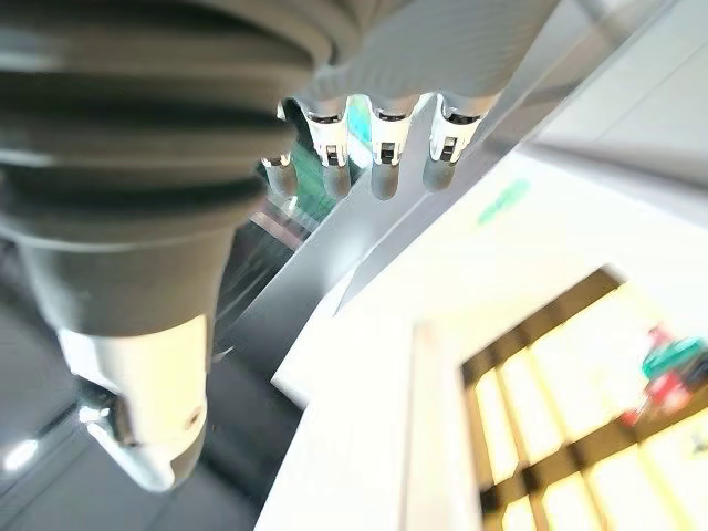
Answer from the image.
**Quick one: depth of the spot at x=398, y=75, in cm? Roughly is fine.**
8 centimeters.

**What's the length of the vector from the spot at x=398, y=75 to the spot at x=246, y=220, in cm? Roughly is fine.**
5 centimeters.

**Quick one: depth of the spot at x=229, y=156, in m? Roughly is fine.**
0.06 meters.

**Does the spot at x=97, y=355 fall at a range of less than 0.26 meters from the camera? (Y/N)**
Y.

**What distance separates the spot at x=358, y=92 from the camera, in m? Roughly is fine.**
0.09 meters.

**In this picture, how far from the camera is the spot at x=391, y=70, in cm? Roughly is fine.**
8 centimeters.

